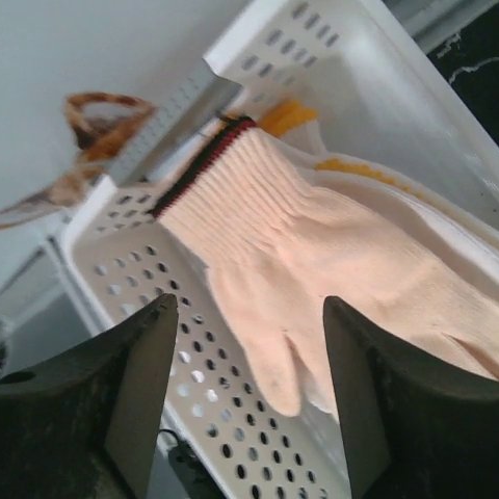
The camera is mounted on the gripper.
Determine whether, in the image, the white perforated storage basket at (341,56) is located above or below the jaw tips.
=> The white perforated storage basket at (341,56) appears above the jaw tips in the image.
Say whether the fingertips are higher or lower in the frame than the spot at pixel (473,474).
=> The fingertips are higher in the frame.
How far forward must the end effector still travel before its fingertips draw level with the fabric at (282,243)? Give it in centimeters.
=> Looks like 6.9 centimeters.
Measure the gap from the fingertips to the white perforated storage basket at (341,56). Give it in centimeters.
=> That's about 15.5 centimeters.
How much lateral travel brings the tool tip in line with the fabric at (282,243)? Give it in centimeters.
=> 1.7 centimeters right, approximately.
